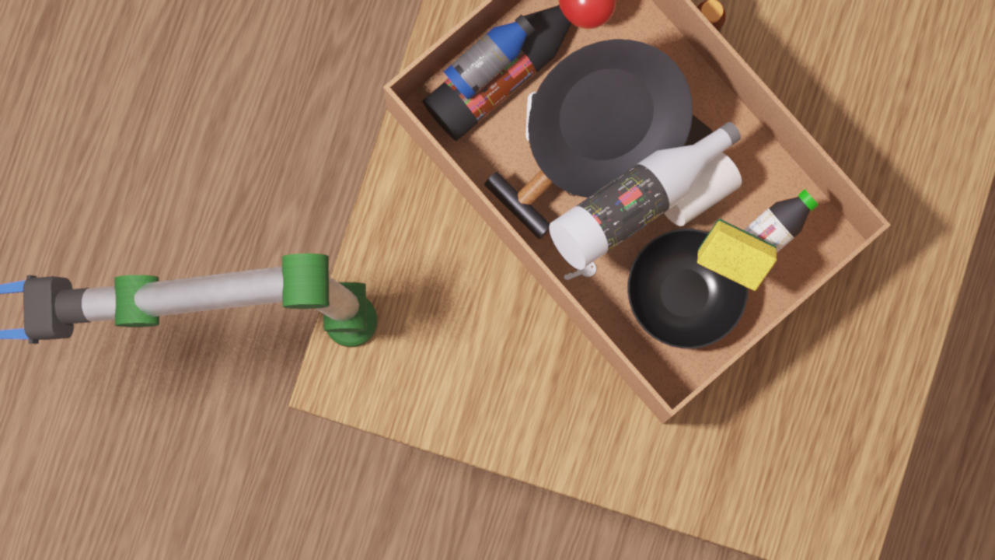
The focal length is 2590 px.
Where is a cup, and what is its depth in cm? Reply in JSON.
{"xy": [706, 190], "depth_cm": 360.6}
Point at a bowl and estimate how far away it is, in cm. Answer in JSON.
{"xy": [682, 292], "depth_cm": 369.1}
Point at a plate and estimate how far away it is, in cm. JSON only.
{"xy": [607, 113], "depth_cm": 356.4}
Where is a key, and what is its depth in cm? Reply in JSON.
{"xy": [584, 272], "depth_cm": 369.3}
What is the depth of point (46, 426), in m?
4.518
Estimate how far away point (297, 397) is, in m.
3.674
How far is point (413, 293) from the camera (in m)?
3.694
